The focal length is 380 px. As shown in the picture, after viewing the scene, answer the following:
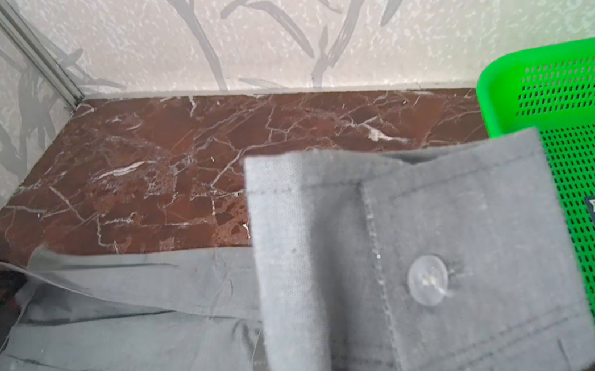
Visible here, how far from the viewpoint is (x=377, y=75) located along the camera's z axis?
696 millimetres

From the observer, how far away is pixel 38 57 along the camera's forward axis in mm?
877

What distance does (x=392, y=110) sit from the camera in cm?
63.2

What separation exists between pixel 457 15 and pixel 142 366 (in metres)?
0.638

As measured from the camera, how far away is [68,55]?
87.8 cm

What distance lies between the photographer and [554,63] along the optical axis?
48.5 cm

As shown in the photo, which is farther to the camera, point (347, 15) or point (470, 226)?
point (347, 15)

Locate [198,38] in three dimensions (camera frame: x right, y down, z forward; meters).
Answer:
(-0.183, -0.254, 0.754)

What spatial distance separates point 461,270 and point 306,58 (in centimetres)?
66.5

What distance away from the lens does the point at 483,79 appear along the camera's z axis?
0.484 metres

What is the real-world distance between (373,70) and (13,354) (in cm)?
66.8

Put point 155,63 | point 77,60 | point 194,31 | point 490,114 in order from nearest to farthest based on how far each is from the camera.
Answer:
point 490,114 < point 194,31 < point 155,63 < point 77,60

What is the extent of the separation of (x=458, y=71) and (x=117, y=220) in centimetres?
61.4

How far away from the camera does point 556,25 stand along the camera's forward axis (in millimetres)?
550

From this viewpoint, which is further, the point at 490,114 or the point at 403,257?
the point at 490,114

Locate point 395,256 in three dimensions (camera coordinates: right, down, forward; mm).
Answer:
(25, 17, 94)

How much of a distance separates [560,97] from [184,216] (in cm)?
57.2

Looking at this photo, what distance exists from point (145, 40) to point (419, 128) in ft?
1.804

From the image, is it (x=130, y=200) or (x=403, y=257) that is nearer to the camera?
(x=403, y=257)

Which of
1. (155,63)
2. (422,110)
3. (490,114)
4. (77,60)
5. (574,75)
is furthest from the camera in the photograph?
(77,60)

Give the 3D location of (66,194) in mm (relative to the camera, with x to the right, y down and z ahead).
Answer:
(-413, 18, 725)

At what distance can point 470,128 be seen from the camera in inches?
22.31

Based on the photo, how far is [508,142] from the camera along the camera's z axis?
105 mm
